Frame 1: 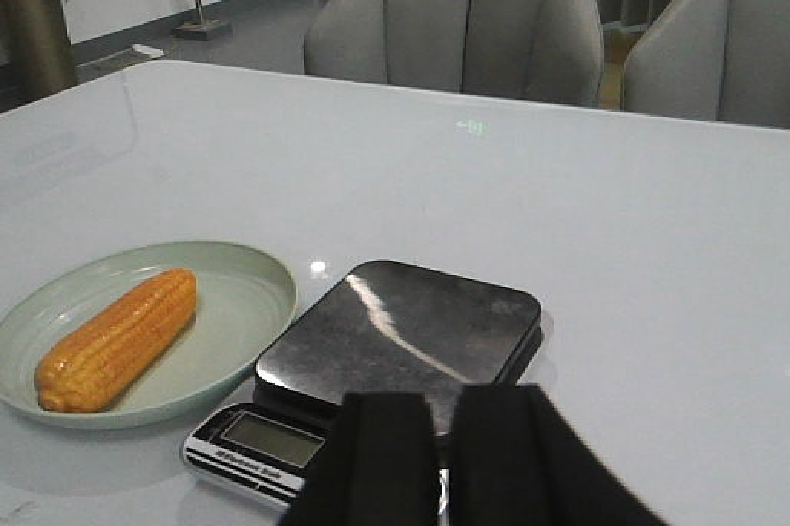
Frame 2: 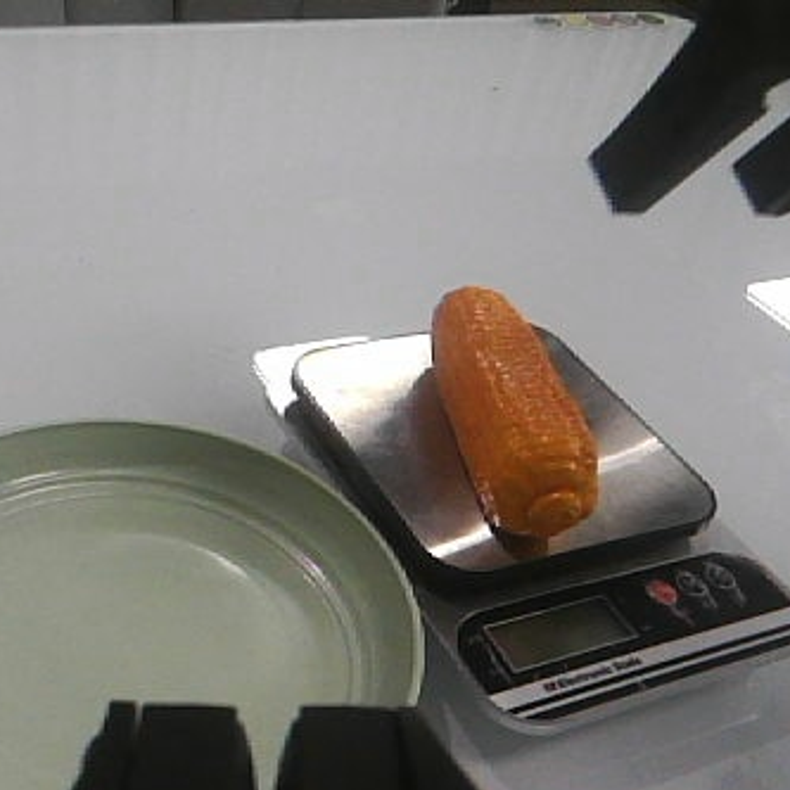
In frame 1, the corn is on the left.
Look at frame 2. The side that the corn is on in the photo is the right.
